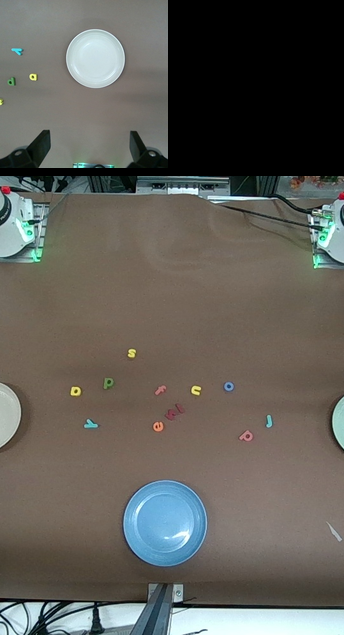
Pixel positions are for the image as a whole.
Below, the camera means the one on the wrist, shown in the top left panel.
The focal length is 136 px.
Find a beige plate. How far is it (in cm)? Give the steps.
Position in the image: (95, 58)
Edges: (66, 58), (125, 58)
Apparent span = 125 - 66 = 59 px
Physical span ≈ 19.9 cm
Distance from the camera = focal length × physical span / apparent span = 136 × 19.9 / 59 = 45.9 cm
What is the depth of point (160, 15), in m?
0.435
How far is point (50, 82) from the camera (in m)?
0.512
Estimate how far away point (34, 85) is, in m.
0.517
